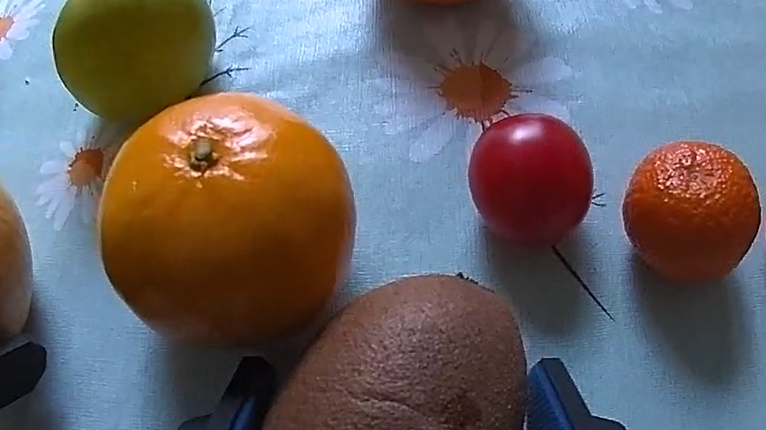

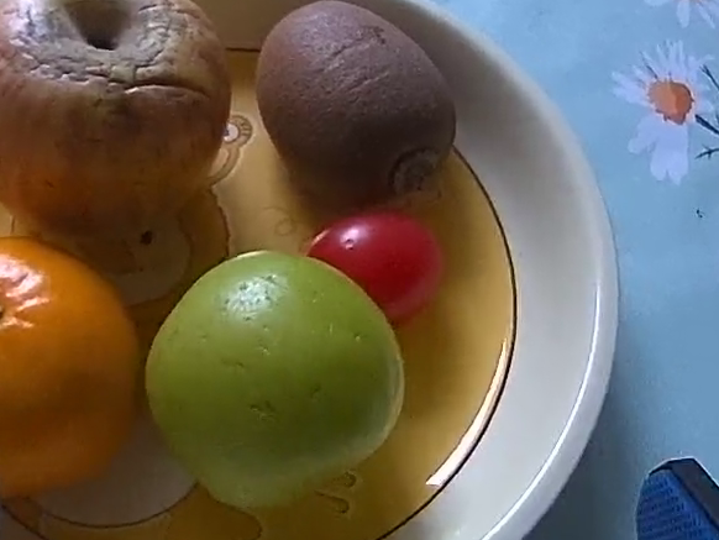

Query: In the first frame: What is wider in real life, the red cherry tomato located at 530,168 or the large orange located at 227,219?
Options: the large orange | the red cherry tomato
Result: the large orange
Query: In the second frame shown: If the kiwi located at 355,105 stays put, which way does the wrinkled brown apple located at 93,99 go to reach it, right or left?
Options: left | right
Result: right
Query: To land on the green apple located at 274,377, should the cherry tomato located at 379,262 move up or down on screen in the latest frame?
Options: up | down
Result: down
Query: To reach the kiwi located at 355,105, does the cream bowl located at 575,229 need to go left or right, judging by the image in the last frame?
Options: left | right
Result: left
